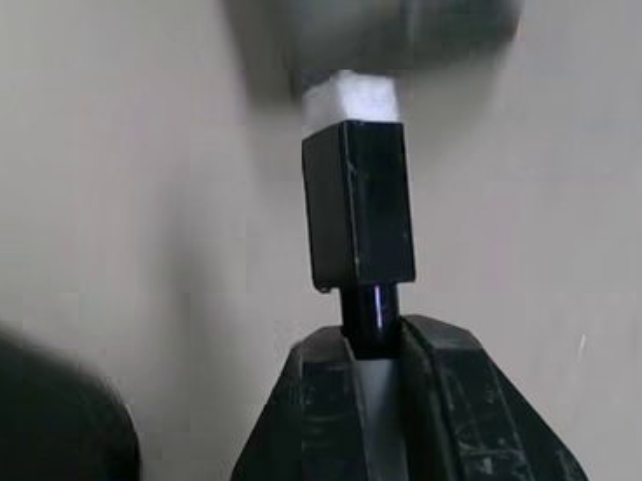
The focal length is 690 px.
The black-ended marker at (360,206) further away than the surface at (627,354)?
No.
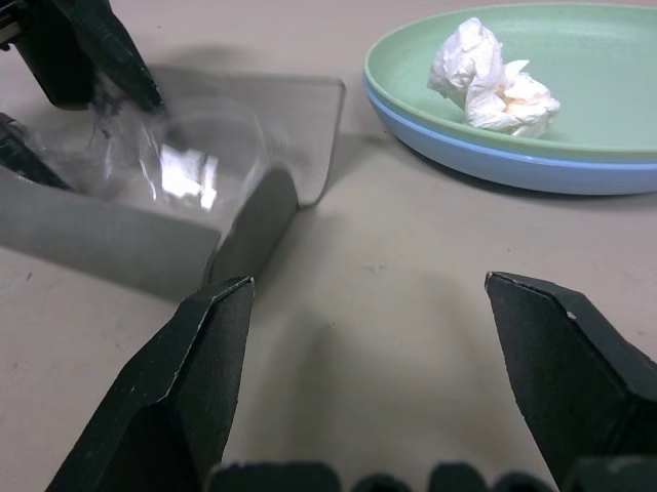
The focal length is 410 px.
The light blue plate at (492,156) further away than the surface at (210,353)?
Yes.
